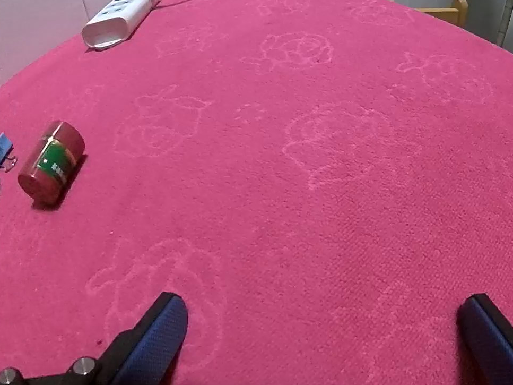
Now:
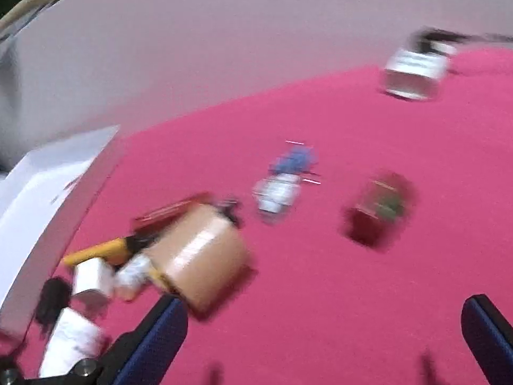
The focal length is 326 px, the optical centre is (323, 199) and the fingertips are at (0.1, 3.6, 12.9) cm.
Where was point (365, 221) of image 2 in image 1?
[29, 184]
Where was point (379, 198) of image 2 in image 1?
[42, 154]
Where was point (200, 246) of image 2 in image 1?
out of view
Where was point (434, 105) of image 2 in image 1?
[130, 44]
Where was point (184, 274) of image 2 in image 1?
out of view
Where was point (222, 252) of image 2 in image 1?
out of view
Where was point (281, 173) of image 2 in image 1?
out of view
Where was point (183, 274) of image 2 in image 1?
out of view
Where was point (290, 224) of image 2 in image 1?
out of view
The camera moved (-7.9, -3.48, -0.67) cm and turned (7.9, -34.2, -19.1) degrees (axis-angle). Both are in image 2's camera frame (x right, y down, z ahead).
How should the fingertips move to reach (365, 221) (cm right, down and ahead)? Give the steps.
Same point in image 1: (29, 184)
Lens distortion: too large to triangulate
Depth by eye ≈ 18.9 cm
Right of the camera = (x − centre x) × depth / focal length = (365 − 323) × 18.9 / 326 = 2.4 cm
Down from the camera = (y − centre y) × depth / focal length = (221 − 199) × 18.9 / 326 = 1.3 cm
From the fingertips = (right, down, depth) − fingertips = (2.4, 1.3, 18.9) − (0.1, 3.6, 12.9) = (2.3, -2.3, 6.0) cm
Between the fingers? no
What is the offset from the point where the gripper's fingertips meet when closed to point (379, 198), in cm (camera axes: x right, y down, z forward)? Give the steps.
Same point in image 1: (42, 154)
Lens distortion: too large to triangulate
Depth by eye ≈ 18.9 cm
Right of the camera = (x − centre x) × depth / focal length = (379 − 323) × 18.9 / 326 = 3.2 cm
Down from the camera = (y − centre y) × depth / focal length = (198 − 199) × 18.9 / 326 = -0.1 cm
From the fingertips = (right, down, depth) − fingertips = (3.2, -0.1, 18.9) − (0.1, 3.6, 12.9) = (3.1, -3.7, 6.0) cm
Between the fingers? no
